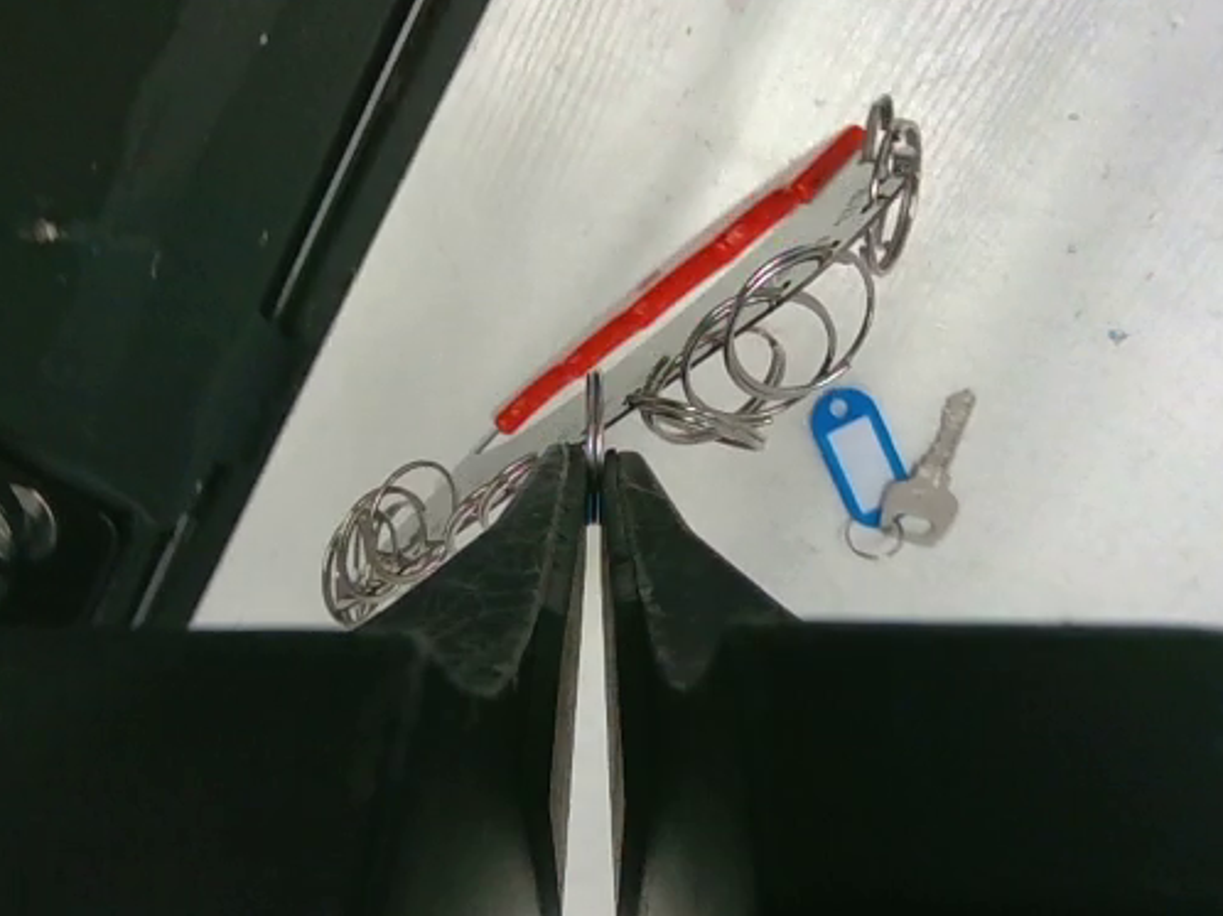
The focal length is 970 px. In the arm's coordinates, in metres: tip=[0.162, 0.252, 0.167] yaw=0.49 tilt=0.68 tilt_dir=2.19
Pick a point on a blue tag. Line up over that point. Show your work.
Blue tag: at (853, 440)
Spot straight below the gripper: (649, 312)
Gap right in the picture ≈ 0.067 m
Gap up in the picture ≈ -0.040 m
Picture right, in the arm's axes = (cos(yaw), sin(yaw)) = (cos(0.49), sin(0.49)) = (0.882, 0.471)
Picture up, in the arm's axes = (-sin(yaw), cos(yaw)) = (-0.471, 0.882)
Move = gap right × picture right + gap up × picture up = 0.067 × (0.882, 0.471) + (-0.040) × (-0.471, 0.882) = (0.078, -0.004) m
New position = tip + move = (0.162, 0.252) + (0.078, -0.004) = (0.240, 0.248) m
Length of the move = √(0.078² + (-0.004)²) = 0.078 m
Lined up before the move (within 0.02 m)? 0.078 ≥ 0.02, so no
